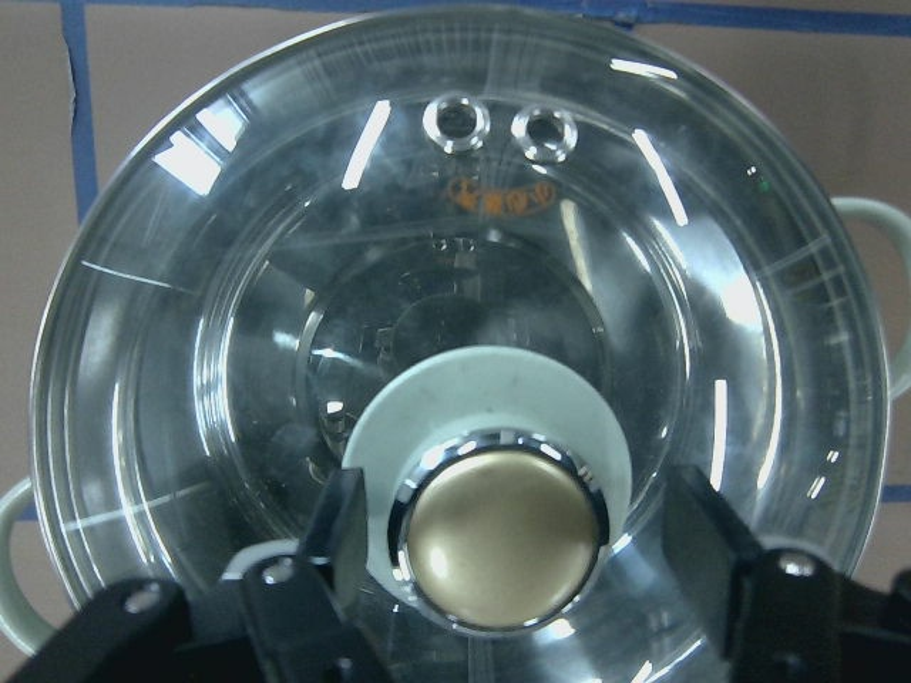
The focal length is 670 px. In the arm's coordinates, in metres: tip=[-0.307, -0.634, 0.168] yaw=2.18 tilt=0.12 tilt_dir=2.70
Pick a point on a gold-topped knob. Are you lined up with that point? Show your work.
Gold-topped knob: pixel (498, 532)
Spot straight below the gripper: (514, 500)
Offset right in the image ≈ -0.007 m
Offset up in the image ≈ 0.005 m (measured in the arm's xy plane; from this camera angle, the point appears below the landing spot)
Image right, in the arm's axes = (cos(yaw), sin(yaw)) = (cos(2.18), sin(2.18)) = (-0.572, 0.820)
Image up, in the arm's axes = (-sin(yaw), cos(yaw)) = (-0.820, -0.572)
Move = offset right × image right + offset up × image up = -0.007 × (-0.572, 0.820) + 0.005 × (-0.820, -0.572) = (0.000, -0.009) m
New position = tip + move = (-0.307, -0.634) + (0.000, -0.009) = (-0.307, -0.643) m
Distance to move = √(0.000² + (-0.009)²) = 0.009 m
Lined up (within 0.02 m)? 0.009 < 0.02, so yes
